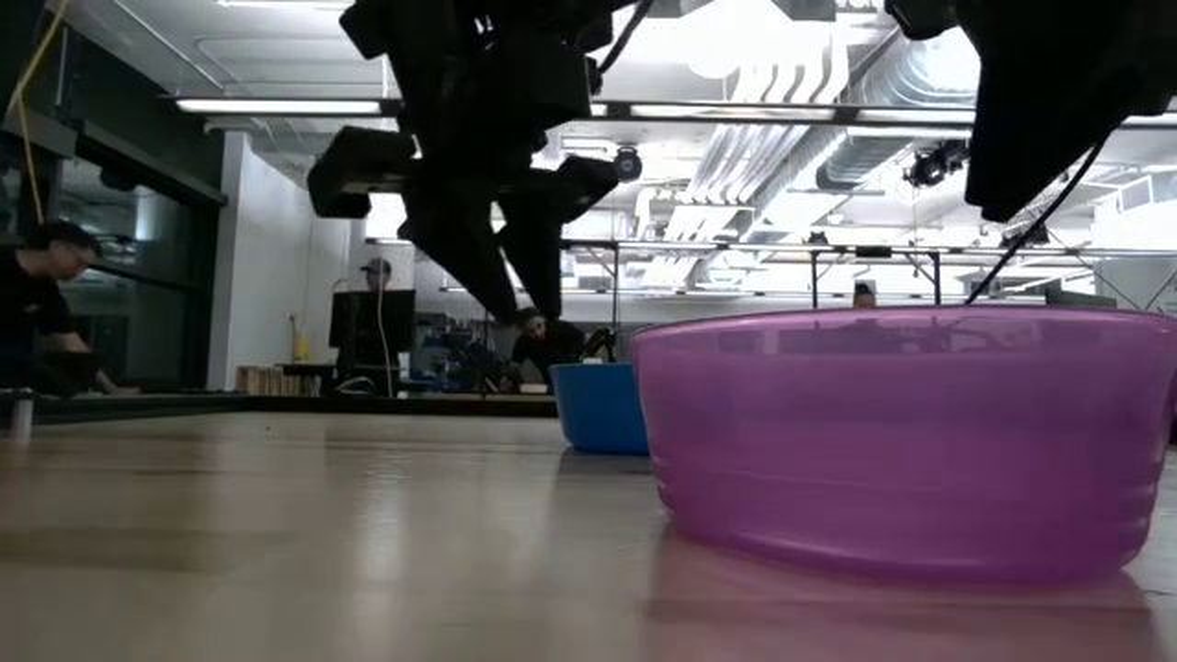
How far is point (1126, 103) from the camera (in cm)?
25.6
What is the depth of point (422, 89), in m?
0.329
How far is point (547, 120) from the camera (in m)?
0.330
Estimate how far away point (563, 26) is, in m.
0.353
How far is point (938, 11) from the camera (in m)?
0.299
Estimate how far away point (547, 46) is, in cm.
28.6
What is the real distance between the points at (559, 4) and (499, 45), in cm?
7.8
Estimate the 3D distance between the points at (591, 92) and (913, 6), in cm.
16.4
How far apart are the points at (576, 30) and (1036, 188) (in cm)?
25.5
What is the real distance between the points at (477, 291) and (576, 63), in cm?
12.6
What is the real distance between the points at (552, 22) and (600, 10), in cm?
2.9
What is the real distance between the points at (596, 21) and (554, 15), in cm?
2.8
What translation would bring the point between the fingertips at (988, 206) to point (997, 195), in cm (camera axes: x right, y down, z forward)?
-0.7, -0.1, -1.6
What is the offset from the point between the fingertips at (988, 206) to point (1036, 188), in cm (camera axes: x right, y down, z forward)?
2.2, -0.8, 0.1
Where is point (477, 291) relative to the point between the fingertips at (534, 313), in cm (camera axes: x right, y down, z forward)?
-3.0, -1.2, -0.6
